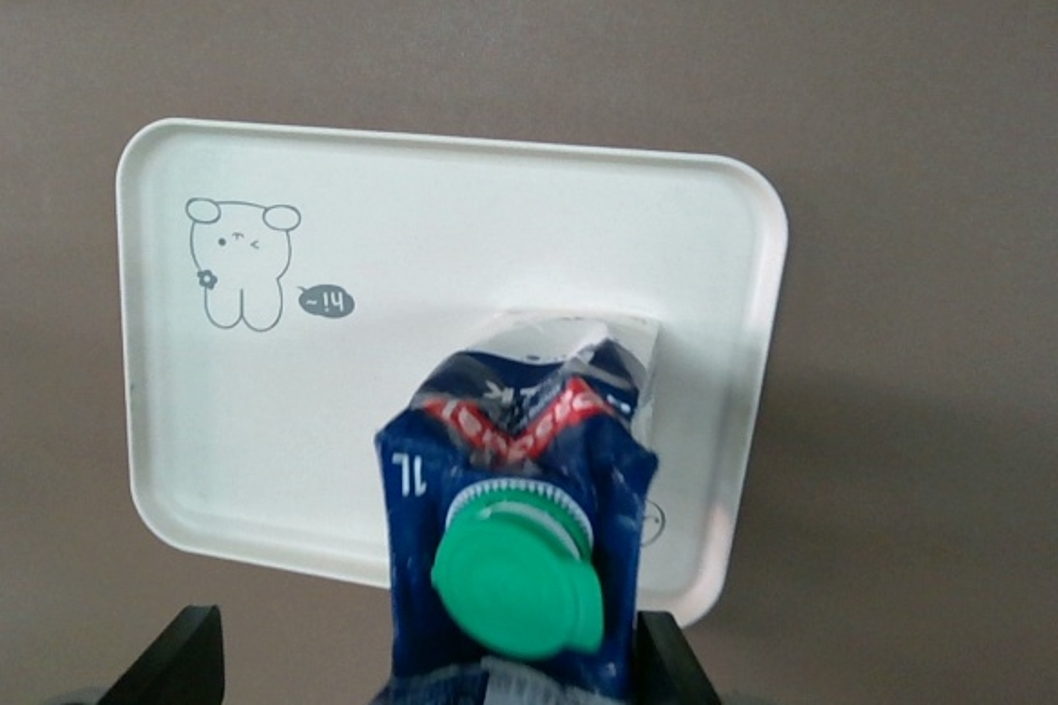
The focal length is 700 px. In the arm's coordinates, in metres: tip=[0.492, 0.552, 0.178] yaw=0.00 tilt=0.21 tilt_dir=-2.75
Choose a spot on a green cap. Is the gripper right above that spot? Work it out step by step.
Green cap: at (511, 575)
Spot straight below the gripper: (436, 629)
Error right in the image ≈ 0.022 m
Error up in the image ≈ 0.028 m
Image right, in the arm's axes = (cos(yaw), sin(yaw)) = (cos(0.00), sin(0.00)) = (1.000, 0.000)
Image up, in the arm's axes = (-sin(yaw), cos(yaw)) = (0.000, 1.000)
Move = error right × image right + error up × image up = 0.022 × (1.000, 0.000) + 0.028 × (0.000, 1.000) = (0.022, 0.028) m
Goal = tip + move = (0.492, 0.552) + (0.022, 0.028) = (0.514, 0.580) m
Length of the move = √(0.022² + 0.028²) = 0.036 m
Lined up (within 0.02 m)? 0.036 ≥ 0.02, so no
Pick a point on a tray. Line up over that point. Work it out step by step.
Tray: at (307, 267)
Spot straight below the gripper: (436, 629)
Error right in the image ≈ -0.107 m
Error up in the image ≈ 0.077 m
Image right, in the arm's axes = (cos(yaw), sin(yaw)) = (cos(0.00), sin(0.00)) = (1.000, 0.000)
Image up, in the arm's axes = (-sin(yaw), cos(yaw)) = (0.000, 1.000)
Move = error right × image right + error up × image up = -0.107 × (1.000, 0.000) + 0.077 × (0.000, 1.000) = (-0.107, 0.077) m
Goal = tip + move = (0.492, 0.552) + (-0.107, 0.077) = (0.385, 0.629) m
Length of the move = √((-0.107)² + 0.077²) = 0.132 m
Lined up already (within 0.02 m)? 0.132 ≥ 0.02, so no
